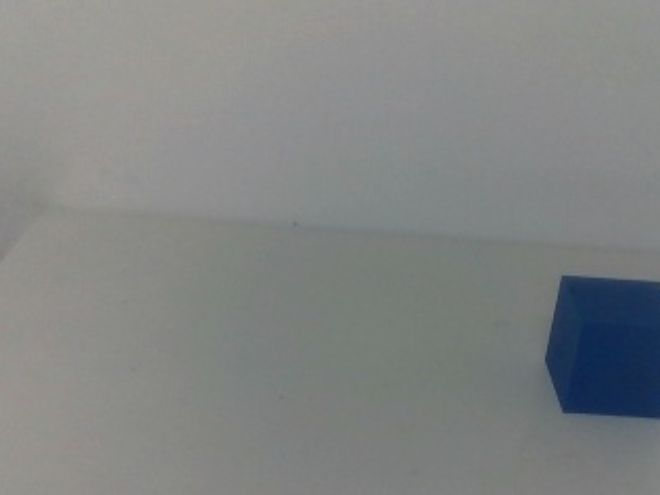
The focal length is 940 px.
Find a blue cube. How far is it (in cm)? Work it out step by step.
Pixel: (619, 328)
Endpoints: (613, 415), (620, 281)
Apparent size = sqrt((620 - 613)^2 + (415 - 281)^2) = 134 px
Actual size ≈ 6.6 cm
Distance = focal length * actual size / apparent size = 940 * 6.6 / 134 = 46.3 cm
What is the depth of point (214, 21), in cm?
58.8
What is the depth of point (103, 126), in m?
0.623
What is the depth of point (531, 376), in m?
0.495
